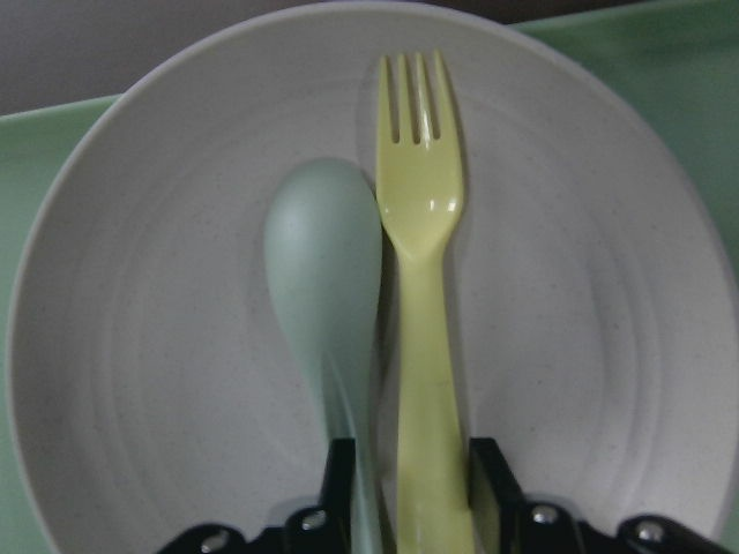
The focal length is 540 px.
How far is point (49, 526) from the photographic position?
157 mm

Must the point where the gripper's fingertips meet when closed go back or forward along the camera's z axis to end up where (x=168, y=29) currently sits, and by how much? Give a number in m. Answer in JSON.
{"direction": "forward", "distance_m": 0.019}

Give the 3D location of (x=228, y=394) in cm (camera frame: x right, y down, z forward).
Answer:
(-4.6, 3.7, 17.1)

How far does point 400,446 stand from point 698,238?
0.097 m

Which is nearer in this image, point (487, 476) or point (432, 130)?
point (487, 476)

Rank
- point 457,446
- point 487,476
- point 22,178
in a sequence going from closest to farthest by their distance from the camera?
point 487,476 < point 457,446 < point 22,178

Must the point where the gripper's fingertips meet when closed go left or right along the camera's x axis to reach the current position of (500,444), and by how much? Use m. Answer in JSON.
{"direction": "right", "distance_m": 0.026}

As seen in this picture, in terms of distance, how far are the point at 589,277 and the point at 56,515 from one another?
17.2cm

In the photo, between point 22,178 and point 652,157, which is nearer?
point 652,157

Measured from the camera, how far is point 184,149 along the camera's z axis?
16.3cm

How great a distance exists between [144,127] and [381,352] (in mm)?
97

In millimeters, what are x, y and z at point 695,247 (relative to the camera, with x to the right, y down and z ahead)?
(83, -8, 136)

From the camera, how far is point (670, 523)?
0.346ft

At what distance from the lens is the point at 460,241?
0.161m

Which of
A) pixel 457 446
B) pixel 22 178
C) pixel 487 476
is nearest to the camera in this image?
pixel 487 476

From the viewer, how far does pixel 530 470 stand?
0.136 m

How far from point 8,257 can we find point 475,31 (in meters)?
0.170

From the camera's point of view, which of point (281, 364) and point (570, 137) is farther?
point (281, 364)

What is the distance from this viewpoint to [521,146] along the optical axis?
0.155 meters

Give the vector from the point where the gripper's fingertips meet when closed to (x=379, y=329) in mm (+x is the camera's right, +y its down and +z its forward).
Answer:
(-10, -42, 2)

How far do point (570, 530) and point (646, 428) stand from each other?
0.179 ft

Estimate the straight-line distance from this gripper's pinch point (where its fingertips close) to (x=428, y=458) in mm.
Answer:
11

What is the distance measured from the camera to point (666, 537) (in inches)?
4.07

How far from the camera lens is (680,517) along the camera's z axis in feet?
0.463

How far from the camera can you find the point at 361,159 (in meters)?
0.164

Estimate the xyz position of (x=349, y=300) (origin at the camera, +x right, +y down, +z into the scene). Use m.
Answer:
(-0.006, 0.006, 0.154)

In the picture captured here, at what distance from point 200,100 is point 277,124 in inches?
0.91
